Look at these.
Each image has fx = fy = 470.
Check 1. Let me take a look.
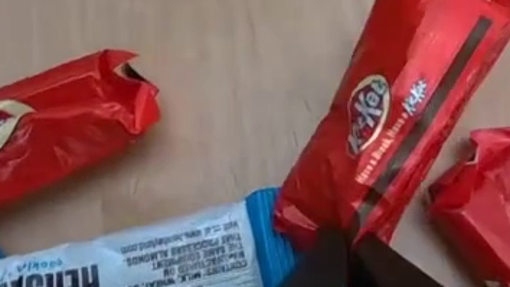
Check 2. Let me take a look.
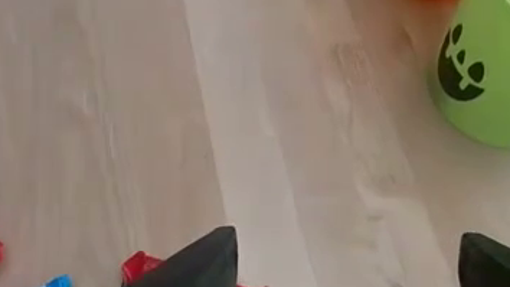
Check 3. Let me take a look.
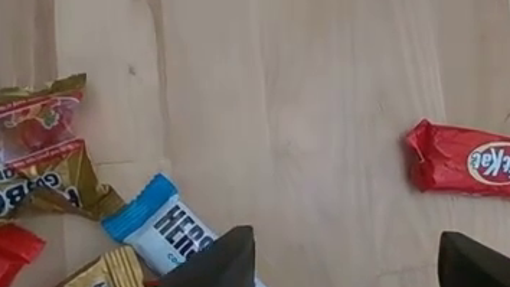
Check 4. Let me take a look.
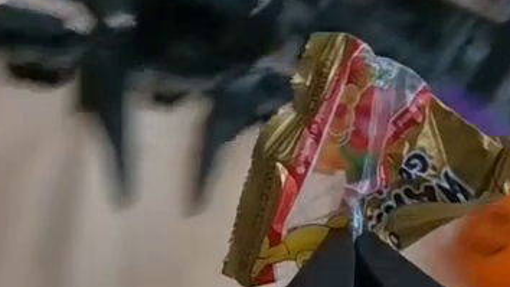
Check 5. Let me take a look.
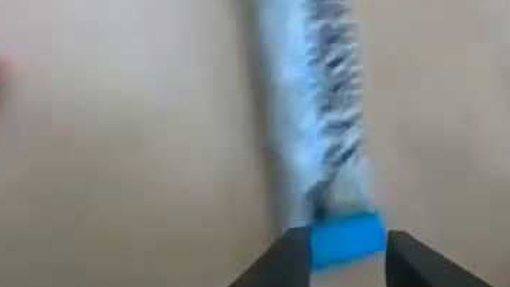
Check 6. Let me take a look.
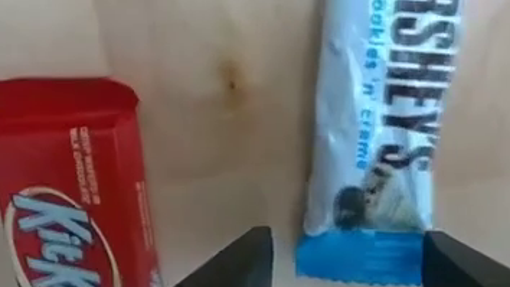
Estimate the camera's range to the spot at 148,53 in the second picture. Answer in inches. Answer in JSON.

{"estimate_in": 13.7}

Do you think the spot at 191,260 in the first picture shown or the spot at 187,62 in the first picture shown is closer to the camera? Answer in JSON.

{"estimate": "spot at 191,260 in the first picture shown"}

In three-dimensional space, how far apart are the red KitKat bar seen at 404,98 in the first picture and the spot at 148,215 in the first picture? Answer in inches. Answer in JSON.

{"estimate_in": 2.7}

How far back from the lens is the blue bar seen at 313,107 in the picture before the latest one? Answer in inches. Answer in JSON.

{"estimate_in": 5.1}

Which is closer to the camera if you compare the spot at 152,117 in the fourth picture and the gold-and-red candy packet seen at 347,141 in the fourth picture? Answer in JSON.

{"estimate": "gold-and-red candy packet seen at 347,141 in the fourth picture"}

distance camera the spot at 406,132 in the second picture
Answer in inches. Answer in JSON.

{"estimate_in": 13.9}

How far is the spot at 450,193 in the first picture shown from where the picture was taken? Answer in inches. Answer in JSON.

{"estimate_in": 4.1}

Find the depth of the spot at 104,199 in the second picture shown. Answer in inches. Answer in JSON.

{"estimate_in": 11.4}

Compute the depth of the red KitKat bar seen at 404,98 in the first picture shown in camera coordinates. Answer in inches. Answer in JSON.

{"estimate_in": 3.8}

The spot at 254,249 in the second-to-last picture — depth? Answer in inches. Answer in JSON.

{"estimate_in": 5.3}

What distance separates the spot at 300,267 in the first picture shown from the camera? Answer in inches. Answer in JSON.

{"estimate_in": 3.2}

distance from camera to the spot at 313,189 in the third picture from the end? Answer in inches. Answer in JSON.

{"estimate_in": 4.6}

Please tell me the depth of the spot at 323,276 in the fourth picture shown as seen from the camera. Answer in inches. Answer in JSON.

{"estimate_in": 3.0}

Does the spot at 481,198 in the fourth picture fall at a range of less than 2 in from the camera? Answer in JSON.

{"estimate": false}

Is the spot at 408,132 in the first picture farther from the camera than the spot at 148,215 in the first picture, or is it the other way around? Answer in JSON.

{"estimate": "spot at 148,215 in the first picture"}

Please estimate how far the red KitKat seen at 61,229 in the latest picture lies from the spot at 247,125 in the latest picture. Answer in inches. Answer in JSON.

{"estimate_in": 1.8}

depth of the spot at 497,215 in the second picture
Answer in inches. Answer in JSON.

{"estimate_in": 12.9}

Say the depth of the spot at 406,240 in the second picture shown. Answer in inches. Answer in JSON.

{"estimate_in": 12.1}

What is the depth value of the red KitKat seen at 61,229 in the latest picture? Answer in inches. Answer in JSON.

{"estimate_in": 4.1}

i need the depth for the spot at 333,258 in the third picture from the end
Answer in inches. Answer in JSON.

{"estimate_in": 3.3}

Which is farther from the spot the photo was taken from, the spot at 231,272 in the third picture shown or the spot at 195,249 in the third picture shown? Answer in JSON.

{"estimate": "spot at 195,249 in the third picture shown"}

